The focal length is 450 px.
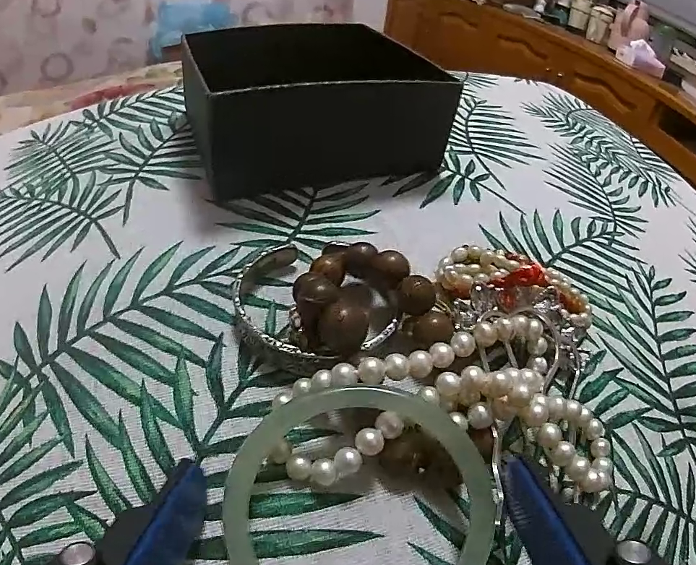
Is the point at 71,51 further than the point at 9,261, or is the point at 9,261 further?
the point at 71,51

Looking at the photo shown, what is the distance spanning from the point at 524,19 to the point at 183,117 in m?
1.59

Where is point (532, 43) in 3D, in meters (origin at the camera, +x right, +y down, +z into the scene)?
(0.643, -0.882, 1.336)

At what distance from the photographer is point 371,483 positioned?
4.72 inches

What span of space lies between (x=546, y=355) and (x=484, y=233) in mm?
83

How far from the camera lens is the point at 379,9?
6.571 feet

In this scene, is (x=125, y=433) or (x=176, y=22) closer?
(x=125, y=433)

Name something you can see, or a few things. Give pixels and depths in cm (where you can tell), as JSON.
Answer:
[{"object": "cluttered wooden sideboard", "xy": [574, 56], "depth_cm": 119.8}, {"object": "open black box", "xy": [321, 143], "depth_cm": 20.3}, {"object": "silver cuff", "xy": [264, 324], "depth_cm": 15.8}, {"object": "wooden bead bracelet", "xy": [358, 295]}, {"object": "pearl necklace", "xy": [502, 389]}]

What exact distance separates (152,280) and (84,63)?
2.04 meters

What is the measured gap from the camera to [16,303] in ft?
0.49

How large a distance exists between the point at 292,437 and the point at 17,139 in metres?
0.30

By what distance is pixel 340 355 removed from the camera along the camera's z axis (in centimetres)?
13.6

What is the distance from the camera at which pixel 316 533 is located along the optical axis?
10.7cm

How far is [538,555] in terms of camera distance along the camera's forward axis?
8.0 centimetres

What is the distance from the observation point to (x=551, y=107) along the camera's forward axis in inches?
15.04

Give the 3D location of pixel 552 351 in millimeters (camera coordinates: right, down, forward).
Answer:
(73, 23, 146)

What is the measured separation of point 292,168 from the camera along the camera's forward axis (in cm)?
20.6

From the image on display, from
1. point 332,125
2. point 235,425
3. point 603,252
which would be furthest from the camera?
point 603,252
